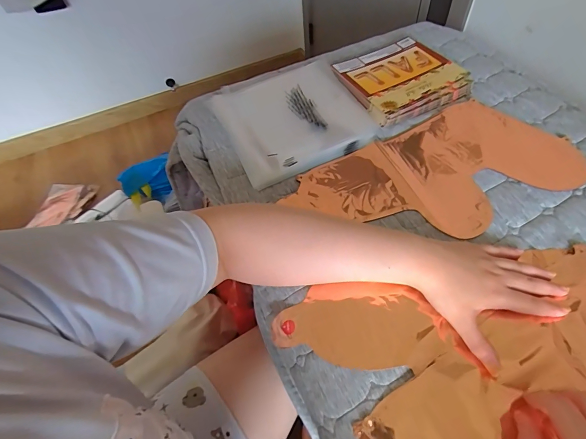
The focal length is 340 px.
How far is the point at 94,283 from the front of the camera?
27.4 cm

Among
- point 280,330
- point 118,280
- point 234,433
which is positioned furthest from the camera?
point 234,433

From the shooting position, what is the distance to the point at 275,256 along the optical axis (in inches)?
14.84

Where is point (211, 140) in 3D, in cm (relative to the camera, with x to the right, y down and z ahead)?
(-12.6, -12.8, 54.0)

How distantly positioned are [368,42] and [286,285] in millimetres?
547

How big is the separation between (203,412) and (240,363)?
8.1 cm

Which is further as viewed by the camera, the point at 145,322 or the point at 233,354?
the point at 233,354

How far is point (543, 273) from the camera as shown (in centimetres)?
37.6

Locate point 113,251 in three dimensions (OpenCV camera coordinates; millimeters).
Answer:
(-144, 24, 293)

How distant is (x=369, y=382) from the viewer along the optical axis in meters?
0.345

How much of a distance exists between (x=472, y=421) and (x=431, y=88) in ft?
1.598

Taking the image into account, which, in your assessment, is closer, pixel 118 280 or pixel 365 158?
pixel 118 280

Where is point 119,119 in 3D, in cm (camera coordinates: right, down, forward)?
(-74.5, -44.4, 151.0)

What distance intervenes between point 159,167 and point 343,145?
3.198 feet

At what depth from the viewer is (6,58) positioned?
1226 millimetres

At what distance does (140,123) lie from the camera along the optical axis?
5.025 feet

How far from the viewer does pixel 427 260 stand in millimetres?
353

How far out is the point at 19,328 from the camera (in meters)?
0.230

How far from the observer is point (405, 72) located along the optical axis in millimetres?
581

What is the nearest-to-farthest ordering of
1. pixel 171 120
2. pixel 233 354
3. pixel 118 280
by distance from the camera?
pixel 118 280, pixel 233 354, pixel 171 120

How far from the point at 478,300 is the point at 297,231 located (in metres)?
0.205

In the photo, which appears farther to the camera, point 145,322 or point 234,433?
point 234,433

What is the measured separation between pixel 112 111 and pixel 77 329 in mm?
1464
